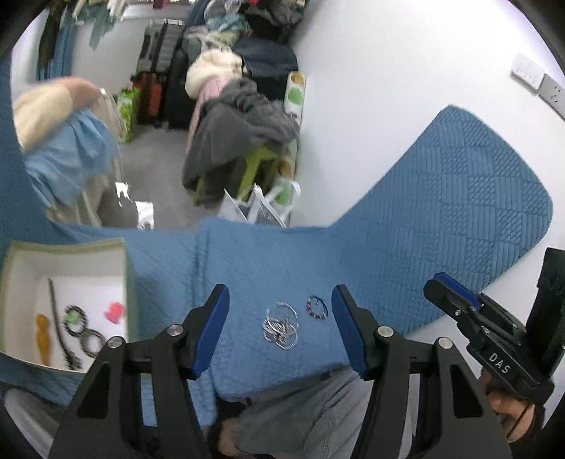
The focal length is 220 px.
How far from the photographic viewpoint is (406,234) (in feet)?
1.36

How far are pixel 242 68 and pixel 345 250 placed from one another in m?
1.01

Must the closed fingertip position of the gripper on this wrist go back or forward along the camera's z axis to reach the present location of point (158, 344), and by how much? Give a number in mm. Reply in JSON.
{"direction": "back", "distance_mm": 66}

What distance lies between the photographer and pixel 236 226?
1.593ft

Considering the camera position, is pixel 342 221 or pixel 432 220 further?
pixel 342 221

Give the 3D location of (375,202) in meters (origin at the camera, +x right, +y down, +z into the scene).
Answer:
(0.231, -0.074, 0.488)

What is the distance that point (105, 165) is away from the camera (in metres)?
0.50

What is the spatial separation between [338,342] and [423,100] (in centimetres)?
63.5

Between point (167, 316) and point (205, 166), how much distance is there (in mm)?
670

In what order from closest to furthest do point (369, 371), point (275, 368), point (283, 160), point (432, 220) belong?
point (369, 371) < point (275, 368) < point (432, 220) < point (283, 160)

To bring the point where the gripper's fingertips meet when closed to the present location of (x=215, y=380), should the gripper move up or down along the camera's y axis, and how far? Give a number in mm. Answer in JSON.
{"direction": "down", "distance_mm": 190}

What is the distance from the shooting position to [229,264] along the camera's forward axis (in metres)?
0.41

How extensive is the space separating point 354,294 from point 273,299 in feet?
0.70

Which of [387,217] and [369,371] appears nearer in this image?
[369,371]

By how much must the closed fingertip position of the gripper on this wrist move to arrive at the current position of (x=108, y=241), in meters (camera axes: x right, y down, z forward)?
(-0.232, -0.024, 0.098)

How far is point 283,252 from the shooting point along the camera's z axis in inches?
19.75

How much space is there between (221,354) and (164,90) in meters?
1.62

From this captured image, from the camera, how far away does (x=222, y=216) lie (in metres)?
0.78

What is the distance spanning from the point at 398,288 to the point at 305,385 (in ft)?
0.91

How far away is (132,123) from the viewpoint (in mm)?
1066

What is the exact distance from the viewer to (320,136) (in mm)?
826

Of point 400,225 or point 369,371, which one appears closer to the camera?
point 369,371

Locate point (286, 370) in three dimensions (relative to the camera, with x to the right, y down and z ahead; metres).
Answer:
(0.012, 0.237, 0.322)

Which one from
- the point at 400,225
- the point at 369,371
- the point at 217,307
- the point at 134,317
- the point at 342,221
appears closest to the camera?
the point at 369,371

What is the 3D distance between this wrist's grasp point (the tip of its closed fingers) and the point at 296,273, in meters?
0.35

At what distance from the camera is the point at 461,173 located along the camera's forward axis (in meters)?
0.31

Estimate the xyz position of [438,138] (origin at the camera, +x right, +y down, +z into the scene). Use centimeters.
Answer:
(34.7, -20.7, 34.8)
